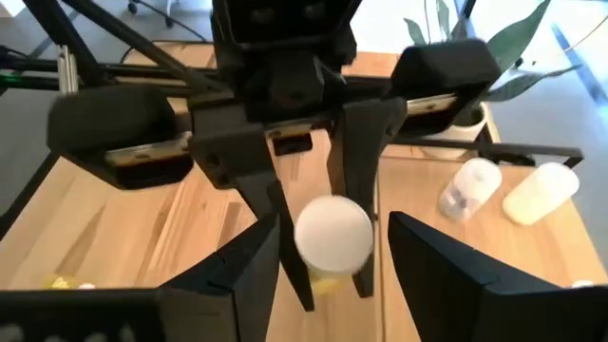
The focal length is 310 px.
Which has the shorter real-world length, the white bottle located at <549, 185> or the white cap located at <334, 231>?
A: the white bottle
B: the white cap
B
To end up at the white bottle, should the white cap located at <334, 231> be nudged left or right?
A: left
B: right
B
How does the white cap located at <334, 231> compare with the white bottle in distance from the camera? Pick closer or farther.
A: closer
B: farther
A
